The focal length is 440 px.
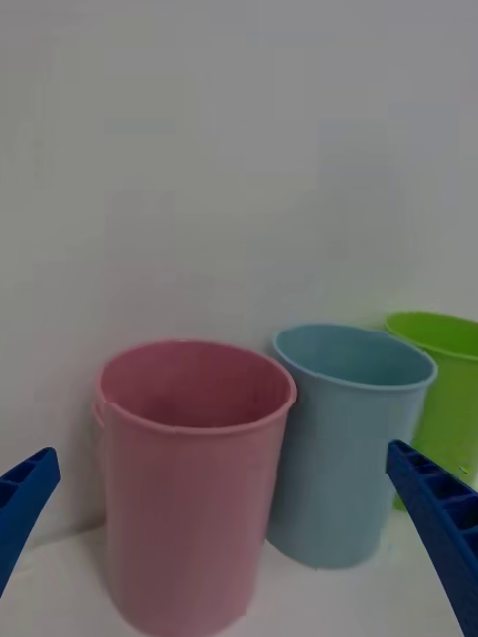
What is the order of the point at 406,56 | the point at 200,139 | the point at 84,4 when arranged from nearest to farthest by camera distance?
the point at 84,4 → the point at 200,139 → the point at 406,56

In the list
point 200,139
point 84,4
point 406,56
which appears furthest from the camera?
point 406,56

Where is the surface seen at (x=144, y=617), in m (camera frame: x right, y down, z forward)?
(-0.082, 0.260, 0.365)

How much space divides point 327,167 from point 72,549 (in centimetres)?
48.9

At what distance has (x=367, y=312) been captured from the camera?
0.578 m

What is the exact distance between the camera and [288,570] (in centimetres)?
45.0

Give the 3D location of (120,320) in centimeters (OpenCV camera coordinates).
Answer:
(-11.3, 0.2, 41.4)

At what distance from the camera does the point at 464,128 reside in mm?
550

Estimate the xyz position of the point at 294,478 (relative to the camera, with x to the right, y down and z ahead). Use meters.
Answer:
(0.056, 0.164, 0.440)

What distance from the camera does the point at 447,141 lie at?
54.2 cm

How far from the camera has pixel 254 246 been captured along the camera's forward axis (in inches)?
17.99

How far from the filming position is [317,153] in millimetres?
457

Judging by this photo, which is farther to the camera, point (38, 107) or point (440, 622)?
point (440, 622)

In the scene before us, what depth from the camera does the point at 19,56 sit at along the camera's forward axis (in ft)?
1.045

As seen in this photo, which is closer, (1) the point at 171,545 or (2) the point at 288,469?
(1) the point at 171,545

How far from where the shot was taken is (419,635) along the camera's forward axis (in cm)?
39.5

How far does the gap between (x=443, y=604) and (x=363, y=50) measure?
1.840 ft

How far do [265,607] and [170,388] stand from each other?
23.0 centimetres

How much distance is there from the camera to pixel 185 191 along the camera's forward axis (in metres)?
0.403

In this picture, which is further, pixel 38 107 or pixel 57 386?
pixel 57 386

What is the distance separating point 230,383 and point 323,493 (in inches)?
5.60

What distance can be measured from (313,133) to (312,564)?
0.449 meters

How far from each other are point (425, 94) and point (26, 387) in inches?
20.66
